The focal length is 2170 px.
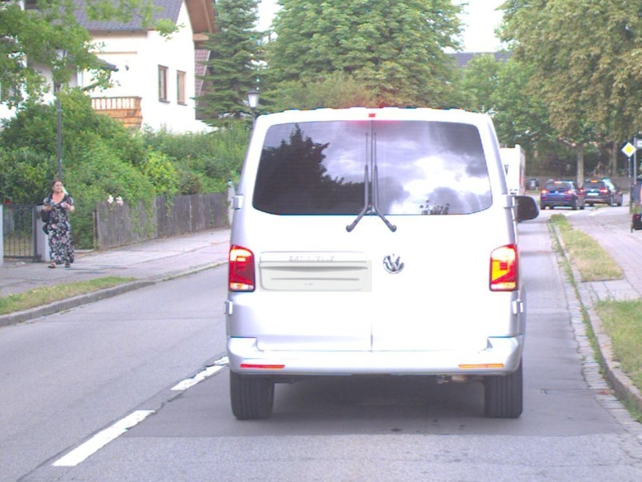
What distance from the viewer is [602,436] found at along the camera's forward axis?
507 inches

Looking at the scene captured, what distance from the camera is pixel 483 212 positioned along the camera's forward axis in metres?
12.8

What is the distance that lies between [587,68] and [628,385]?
4884 cm

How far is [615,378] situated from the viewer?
1693 cm

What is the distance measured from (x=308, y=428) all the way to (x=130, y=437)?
3.52 ft

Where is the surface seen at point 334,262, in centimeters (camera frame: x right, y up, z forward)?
(8, -12, 1274)

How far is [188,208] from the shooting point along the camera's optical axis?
5417 centimetres

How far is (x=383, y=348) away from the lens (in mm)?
12720

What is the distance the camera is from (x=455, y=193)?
1272 centimetres

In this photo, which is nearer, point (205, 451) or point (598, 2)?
point (205, 451)

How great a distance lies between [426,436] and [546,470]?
140cm

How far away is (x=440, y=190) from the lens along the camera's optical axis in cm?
1271

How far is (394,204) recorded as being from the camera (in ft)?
41.8

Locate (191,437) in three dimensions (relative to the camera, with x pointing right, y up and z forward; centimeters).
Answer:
(-77, -116, 1296)

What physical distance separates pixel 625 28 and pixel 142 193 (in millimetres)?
18474

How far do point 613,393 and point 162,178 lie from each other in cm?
3558

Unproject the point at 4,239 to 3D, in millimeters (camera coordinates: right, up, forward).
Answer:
(-5272, 37, 36267)

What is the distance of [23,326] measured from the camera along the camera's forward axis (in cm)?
2380

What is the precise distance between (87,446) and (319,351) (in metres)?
1.46
